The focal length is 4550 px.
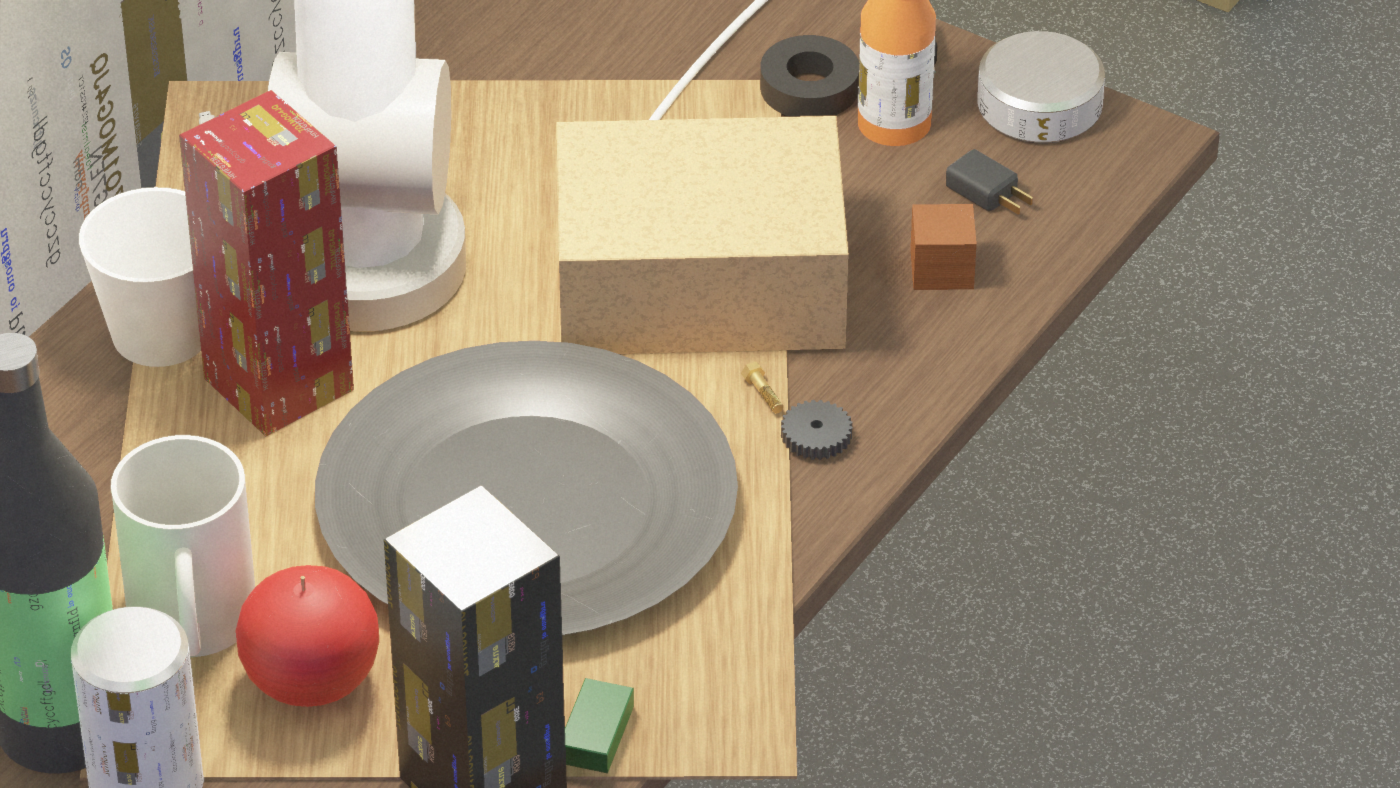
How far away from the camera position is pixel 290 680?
2.648m

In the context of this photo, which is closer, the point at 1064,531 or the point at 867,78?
the point at 867,78

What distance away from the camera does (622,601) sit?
2.736 meters

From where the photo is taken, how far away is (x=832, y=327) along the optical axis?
9.531 ft

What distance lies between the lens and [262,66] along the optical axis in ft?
11.362

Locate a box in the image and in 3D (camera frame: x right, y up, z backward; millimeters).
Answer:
(268,261), at (-263, 81, -2769)

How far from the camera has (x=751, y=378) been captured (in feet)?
9.476

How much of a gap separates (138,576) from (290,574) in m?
0.094

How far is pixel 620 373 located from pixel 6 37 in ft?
1.841

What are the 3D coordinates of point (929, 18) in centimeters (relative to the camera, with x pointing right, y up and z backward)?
(15.2, 24.9, -301.3)

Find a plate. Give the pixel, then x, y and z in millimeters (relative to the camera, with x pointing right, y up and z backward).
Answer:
(548, 459), at (-95, -41, -2840)

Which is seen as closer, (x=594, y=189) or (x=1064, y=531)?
(x=594, y=189)

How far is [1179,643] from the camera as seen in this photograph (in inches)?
142.63

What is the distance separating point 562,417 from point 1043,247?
0.356 meters

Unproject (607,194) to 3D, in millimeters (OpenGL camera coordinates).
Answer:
(-59, 127, -2903)

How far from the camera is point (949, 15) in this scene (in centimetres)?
420.1

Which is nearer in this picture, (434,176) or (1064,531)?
(434,176)

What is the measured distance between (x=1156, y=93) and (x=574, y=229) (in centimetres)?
134.5

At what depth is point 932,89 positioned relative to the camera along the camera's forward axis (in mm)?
3062
